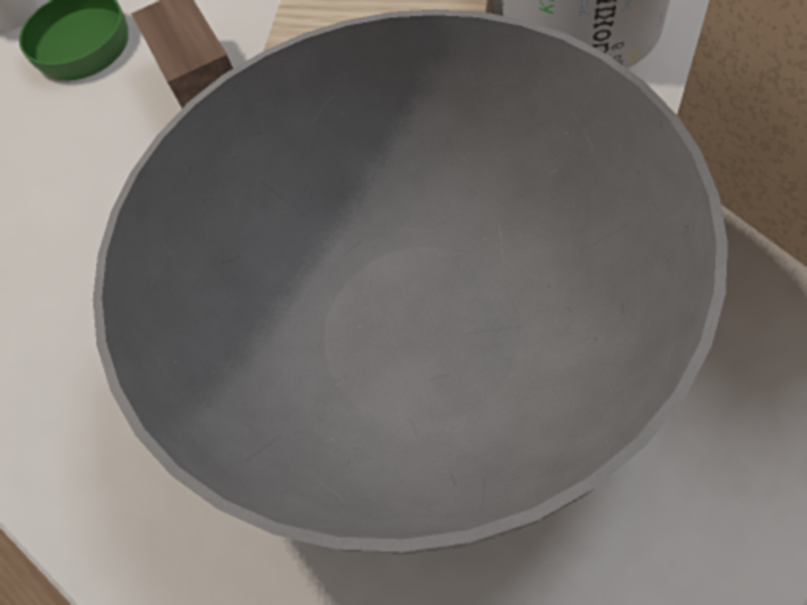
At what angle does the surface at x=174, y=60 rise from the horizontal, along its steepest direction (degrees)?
0
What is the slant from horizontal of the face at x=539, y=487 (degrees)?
61
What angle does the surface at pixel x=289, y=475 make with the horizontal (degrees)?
51
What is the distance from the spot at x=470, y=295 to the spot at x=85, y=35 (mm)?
274
